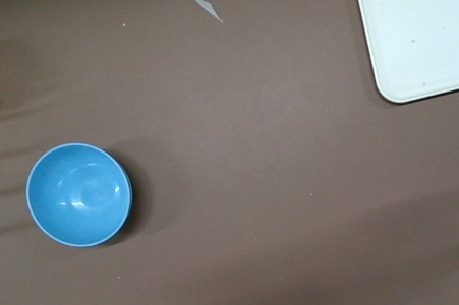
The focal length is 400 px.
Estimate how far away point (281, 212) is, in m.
0.560
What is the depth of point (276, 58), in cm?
53.9
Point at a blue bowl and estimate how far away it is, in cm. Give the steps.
Location: (79, 190)
Edges: (79, 143), (79, 246)
Size in pixels = 246 - 143 = 103 px
Real size ≈ 13.7 cm
Depth = focal length × real size / size in pixels = 400 × 13.7 / 103 = 53.2 cm
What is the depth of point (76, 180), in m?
0.542
